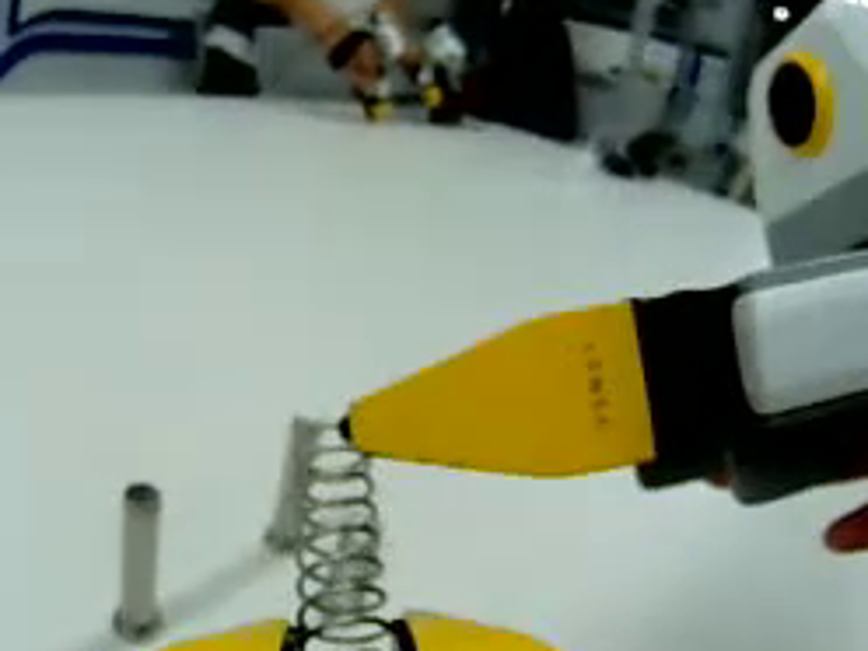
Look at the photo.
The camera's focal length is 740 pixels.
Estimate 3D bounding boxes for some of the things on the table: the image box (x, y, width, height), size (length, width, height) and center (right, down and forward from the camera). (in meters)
- metal cylindrical peg: [112, 483, 49, 157]; [0.012, 0.012, 0.058]; [-0.088, 0.077, 0.208] m

